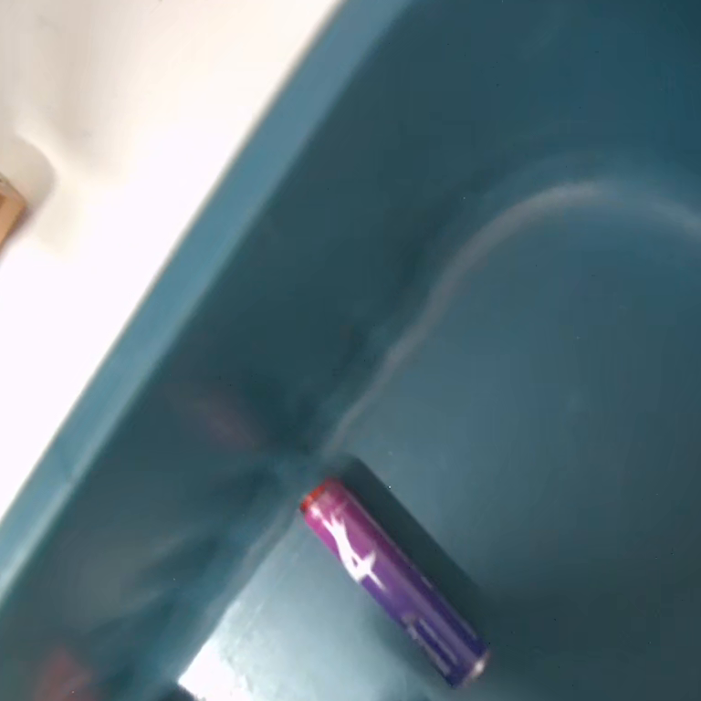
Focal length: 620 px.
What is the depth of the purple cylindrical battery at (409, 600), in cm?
11.3
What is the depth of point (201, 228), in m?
0.064
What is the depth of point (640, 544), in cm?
11.5
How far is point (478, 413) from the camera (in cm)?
11.9
